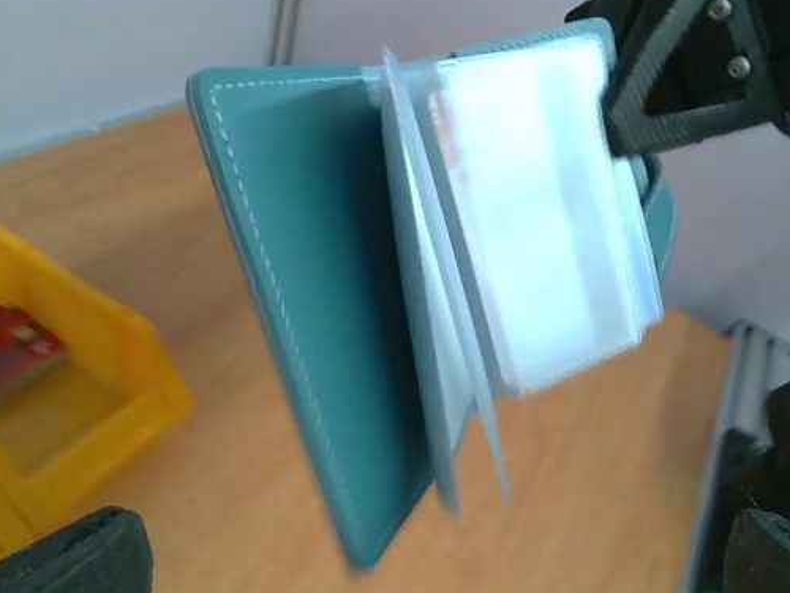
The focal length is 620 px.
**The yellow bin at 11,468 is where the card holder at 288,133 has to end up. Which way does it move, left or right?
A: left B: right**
A

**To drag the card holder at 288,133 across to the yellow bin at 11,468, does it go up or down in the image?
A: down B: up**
A

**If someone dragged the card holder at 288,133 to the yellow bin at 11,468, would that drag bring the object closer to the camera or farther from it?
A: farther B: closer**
A

